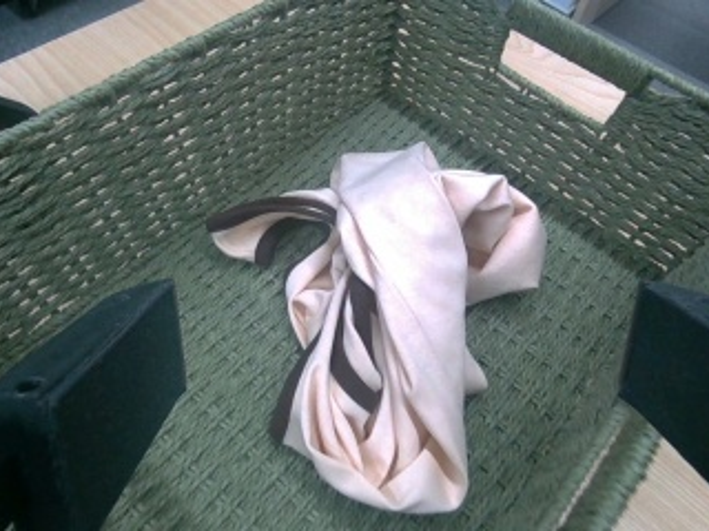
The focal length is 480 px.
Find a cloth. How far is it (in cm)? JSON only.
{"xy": [433, 248], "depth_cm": 23.6}
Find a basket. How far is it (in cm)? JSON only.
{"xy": [56, 215], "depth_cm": 23.2}
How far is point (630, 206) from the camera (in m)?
0.305
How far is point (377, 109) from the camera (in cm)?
38.2
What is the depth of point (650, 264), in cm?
31.7
